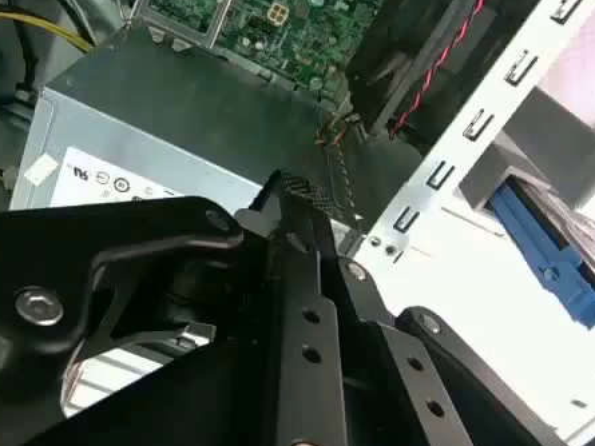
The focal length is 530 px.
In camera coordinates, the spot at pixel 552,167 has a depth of 27 cm.
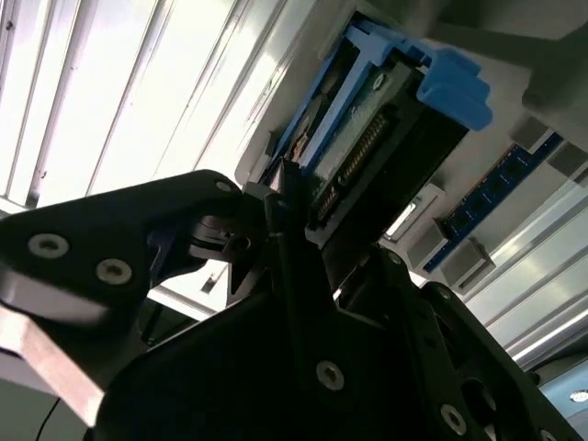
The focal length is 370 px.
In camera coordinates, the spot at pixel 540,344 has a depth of 35 cm.
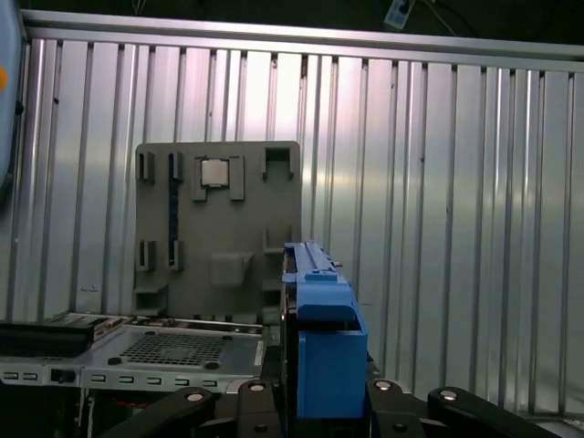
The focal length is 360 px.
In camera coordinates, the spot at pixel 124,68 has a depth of 47 cm.
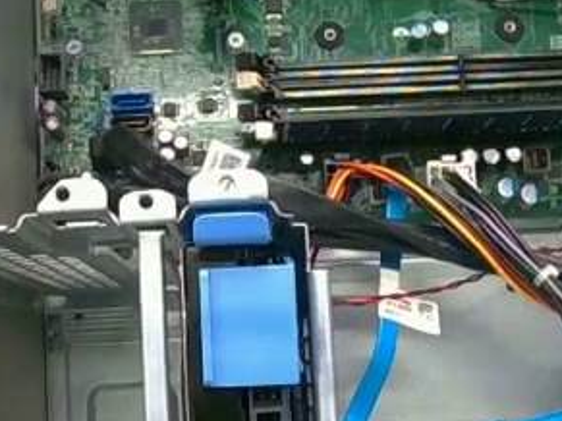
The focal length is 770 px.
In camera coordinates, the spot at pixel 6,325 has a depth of 26 cm.
